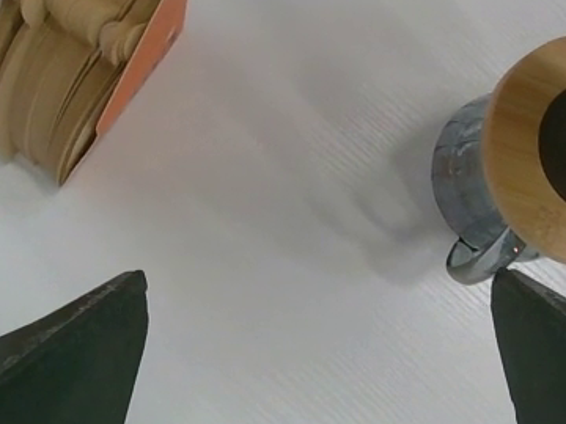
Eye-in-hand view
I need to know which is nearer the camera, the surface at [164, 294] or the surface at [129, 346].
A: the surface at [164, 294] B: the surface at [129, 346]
B
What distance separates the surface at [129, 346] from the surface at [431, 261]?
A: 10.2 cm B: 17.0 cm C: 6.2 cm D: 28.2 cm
D
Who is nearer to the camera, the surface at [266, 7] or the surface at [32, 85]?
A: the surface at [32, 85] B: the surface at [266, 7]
A
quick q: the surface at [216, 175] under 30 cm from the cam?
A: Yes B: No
B
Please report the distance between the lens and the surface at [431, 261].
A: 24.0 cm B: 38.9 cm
B
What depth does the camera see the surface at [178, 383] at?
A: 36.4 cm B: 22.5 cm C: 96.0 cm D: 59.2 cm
A
